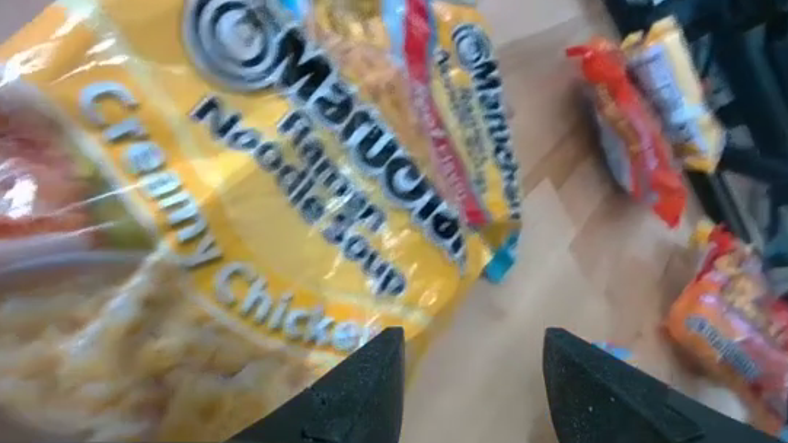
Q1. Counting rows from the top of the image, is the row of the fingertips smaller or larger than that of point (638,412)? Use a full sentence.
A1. The row number is smaller for the fingertips.

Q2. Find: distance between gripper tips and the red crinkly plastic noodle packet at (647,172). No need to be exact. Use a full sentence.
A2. The separation between the fingertips and the red crinkly plastic noodle packet at (647,172) measures 28 cm.

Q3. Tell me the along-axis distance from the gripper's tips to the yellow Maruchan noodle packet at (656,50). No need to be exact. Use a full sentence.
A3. The fingertips would draw even with the yellow Maruchan noodle packet at (656,50) after a forward move of 29 cm.

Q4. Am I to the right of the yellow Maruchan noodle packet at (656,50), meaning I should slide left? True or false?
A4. false

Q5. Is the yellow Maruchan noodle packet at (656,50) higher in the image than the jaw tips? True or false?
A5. True.

